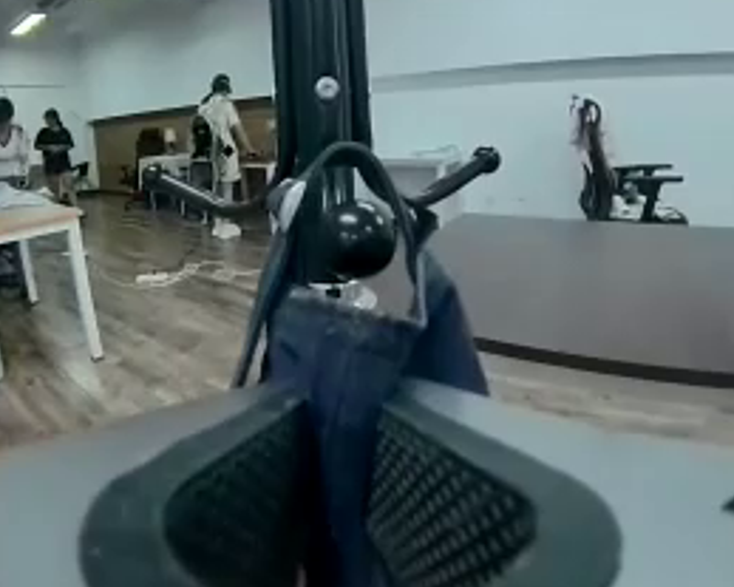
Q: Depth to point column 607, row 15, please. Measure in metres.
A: 2.30 metres
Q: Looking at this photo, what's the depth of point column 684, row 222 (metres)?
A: 2.10 metres
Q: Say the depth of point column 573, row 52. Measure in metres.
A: 2.51 metres
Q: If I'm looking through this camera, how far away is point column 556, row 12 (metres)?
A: 2.42 metres
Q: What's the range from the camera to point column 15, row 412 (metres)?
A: 1.51 metres
